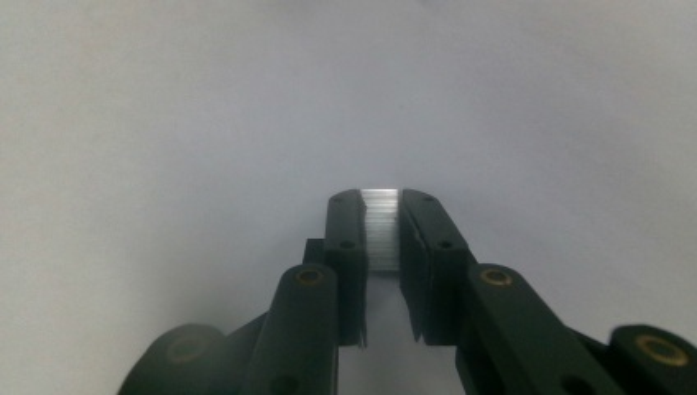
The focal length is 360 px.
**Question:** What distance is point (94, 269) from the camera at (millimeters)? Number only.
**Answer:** 116

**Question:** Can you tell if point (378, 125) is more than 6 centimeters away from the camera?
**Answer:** Yep.

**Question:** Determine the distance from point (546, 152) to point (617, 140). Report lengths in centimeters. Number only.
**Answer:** 2

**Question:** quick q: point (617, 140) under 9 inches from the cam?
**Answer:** Yep.

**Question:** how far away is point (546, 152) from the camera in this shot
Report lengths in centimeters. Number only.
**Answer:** 11

